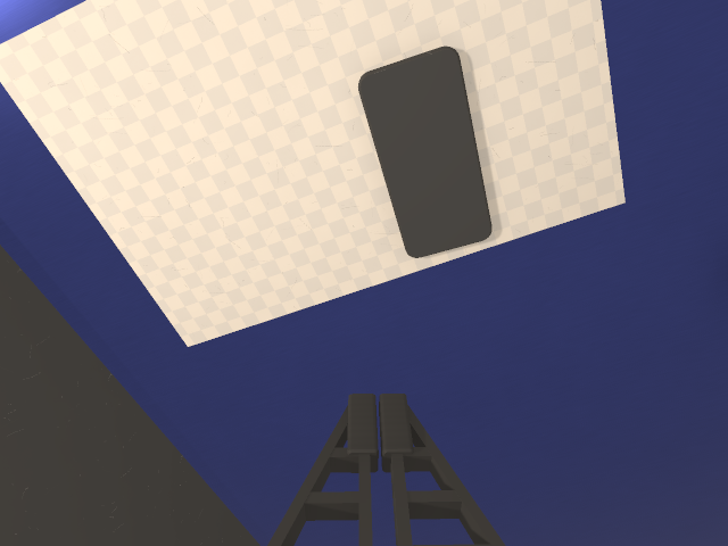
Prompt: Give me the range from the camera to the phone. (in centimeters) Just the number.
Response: 34.2

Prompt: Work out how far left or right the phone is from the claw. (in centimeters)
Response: 4.8 to the right

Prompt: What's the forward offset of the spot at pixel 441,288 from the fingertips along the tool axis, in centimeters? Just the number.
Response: 25.8

